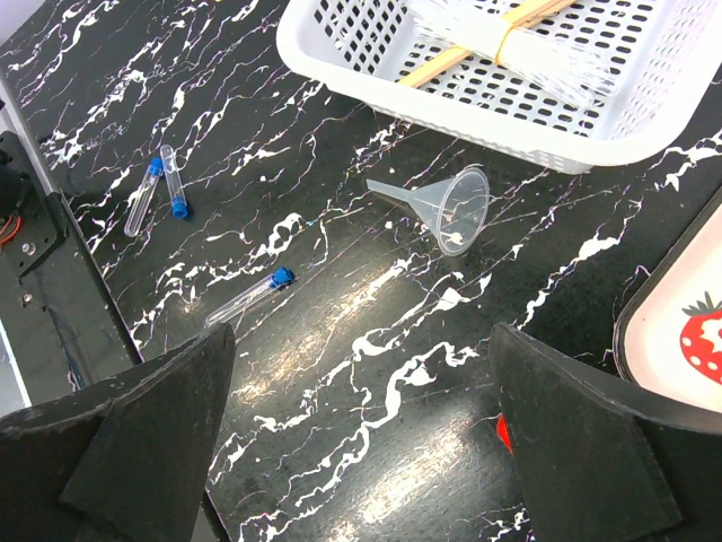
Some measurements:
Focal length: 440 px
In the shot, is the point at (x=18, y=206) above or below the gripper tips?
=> Above
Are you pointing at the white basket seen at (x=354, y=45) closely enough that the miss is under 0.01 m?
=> No
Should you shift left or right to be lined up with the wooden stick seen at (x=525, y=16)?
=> Right
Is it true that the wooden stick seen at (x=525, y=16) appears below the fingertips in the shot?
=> No
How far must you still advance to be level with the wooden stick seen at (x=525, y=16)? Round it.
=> Approx. 30 cm
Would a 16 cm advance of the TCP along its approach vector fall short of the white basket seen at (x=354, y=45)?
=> Yes
